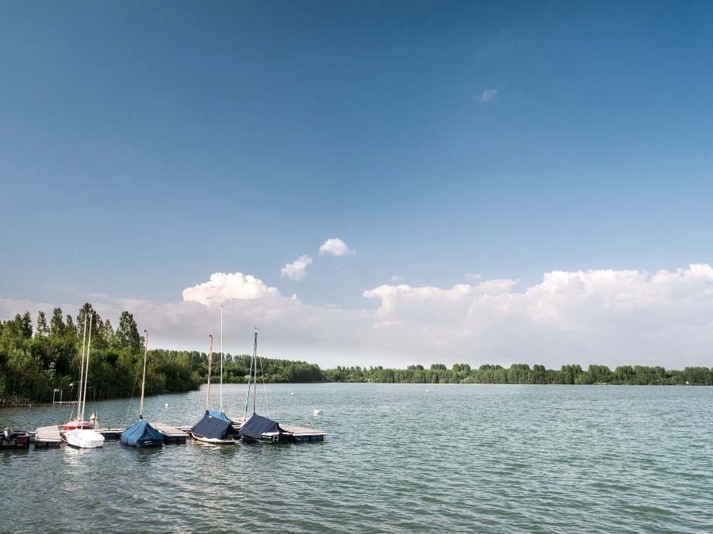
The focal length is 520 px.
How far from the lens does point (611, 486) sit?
35.6 metres

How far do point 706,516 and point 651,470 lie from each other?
1401 centimetres

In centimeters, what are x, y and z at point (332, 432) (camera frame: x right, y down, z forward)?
(-300, 2038, 6270)

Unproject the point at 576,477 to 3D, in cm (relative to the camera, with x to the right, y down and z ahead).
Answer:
(1610, 1552, 3850)

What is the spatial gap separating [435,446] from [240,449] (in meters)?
19.3

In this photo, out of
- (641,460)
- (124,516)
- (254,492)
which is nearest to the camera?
(124,516)

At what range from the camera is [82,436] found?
46.7 meters

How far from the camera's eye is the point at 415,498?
30969 mm

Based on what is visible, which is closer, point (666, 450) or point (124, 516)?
point (124, 516)

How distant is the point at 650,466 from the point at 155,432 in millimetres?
43940

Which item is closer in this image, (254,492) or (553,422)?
(254,492)

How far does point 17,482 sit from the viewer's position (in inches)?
1283

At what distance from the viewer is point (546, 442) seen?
56.6m

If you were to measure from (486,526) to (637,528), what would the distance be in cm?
762

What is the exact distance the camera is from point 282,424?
236 ft

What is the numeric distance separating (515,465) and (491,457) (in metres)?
3.71

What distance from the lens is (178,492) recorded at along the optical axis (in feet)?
104

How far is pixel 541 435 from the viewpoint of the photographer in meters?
63.0

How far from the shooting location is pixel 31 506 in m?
27.3

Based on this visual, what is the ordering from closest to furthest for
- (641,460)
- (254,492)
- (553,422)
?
(254,492) < (641,460) < (553,422)

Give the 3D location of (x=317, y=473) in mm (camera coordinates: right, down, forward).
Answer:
(-2964, 15527, 38410)

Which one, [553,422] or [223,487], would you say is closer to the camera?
[223,487]

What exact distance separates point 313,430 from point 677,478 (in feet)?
112
